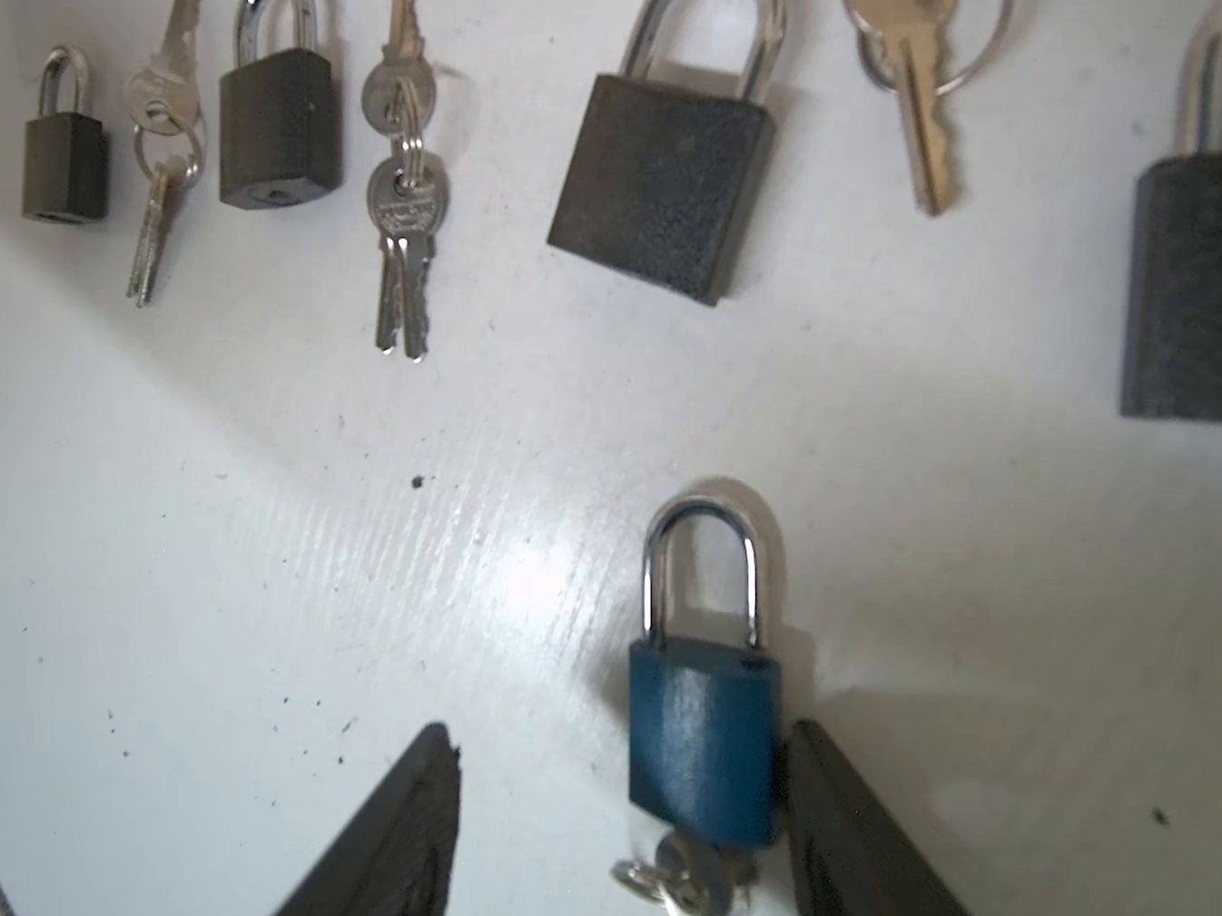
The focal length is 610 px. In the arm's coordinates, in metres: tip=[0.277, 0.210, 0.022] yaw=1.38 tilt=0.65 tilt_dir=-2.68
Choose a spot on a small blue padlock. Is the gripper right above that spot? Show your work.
Small blue padlock: pixel (703, 738)
Going straight down, the gripper lands at: (634, 737)
Error right in the picture ≈ 0.013 m
Error up in the picture ≈ 0.003 m
Picture right, in the arm's axes = (cos(yaw), sin(yaw)) = (cos(1.38), sin(1.38)) = (0.190, 0.982)
Picture up, in the arm's axes = (-sin(yaw), cos(yaw)) = (-0.982, 0.190)
Move = error right × picture right + error up × picture up = 0.013 × (0.190, 0.982) + 0.003 × (-0.982, 0.190) = (0.000, 0.013) m
New position = tip + move = (0.277, 0.210) + (0.000, 0.013) = (0.277, 0.223) m
Distance to move = √(0.000² + 0.013²) = 0.013 m
Lined up (within 0.02 m)? 0.013 < 0.02, so yes
